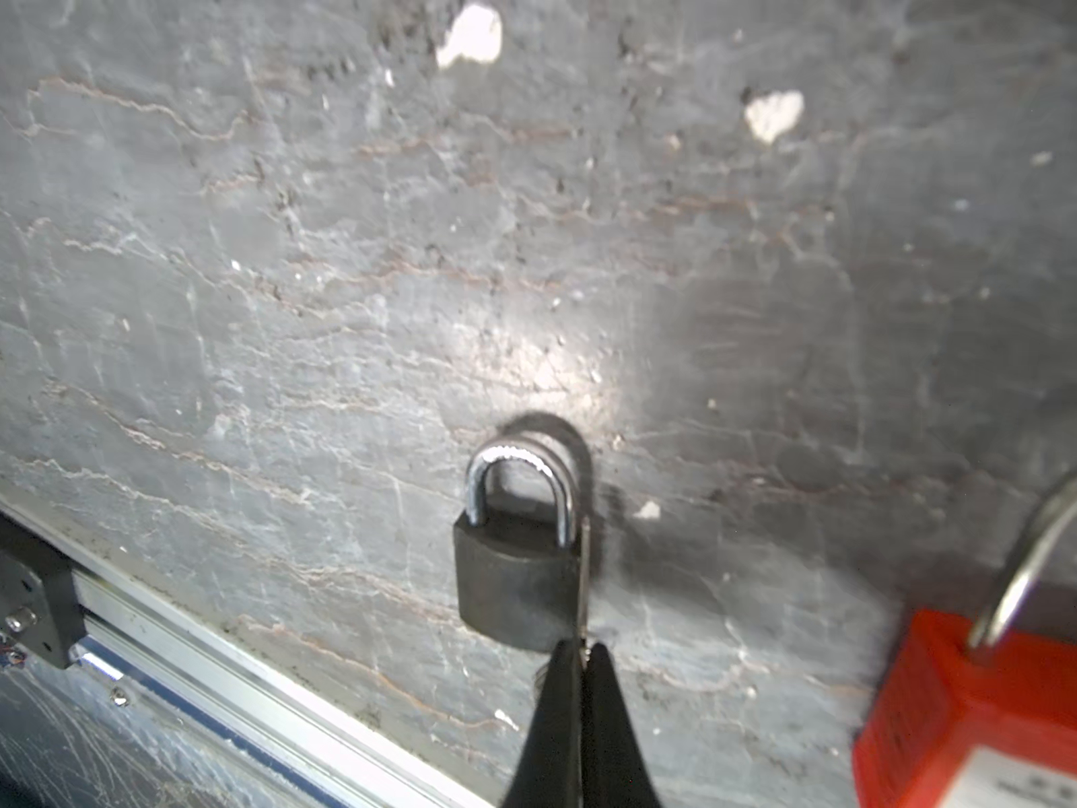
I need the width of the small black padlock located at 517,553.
1 in
